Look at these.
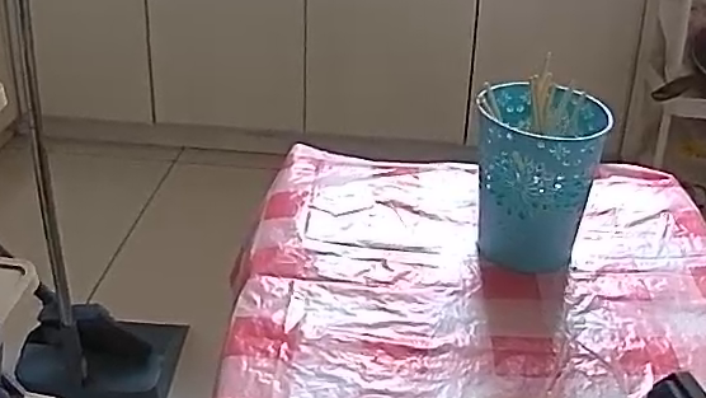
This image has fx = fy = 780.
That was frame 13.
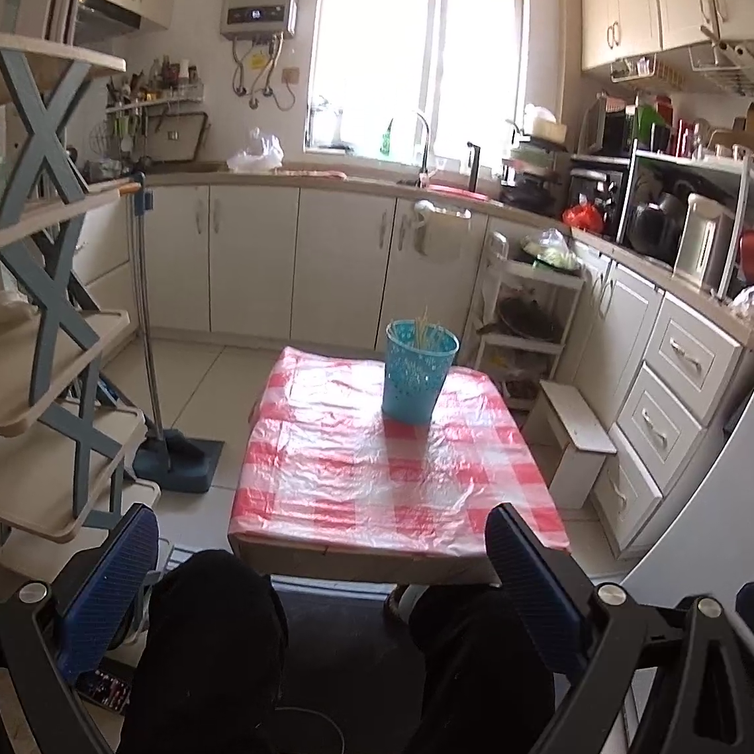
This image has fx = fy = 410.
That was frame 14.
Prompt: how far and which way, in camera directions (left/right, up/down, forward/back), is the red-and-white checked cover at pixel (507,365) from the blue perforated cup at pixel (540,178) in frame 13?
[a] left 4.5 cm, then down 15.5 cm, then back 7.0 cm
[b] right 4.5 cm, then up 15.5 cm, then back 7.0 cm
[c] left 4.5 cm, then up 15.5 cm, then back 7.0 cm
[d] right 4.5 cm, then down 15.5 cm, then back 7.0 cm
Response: [a] left 4.5 cm, then down 15.5 cm, then back 7.0 cm

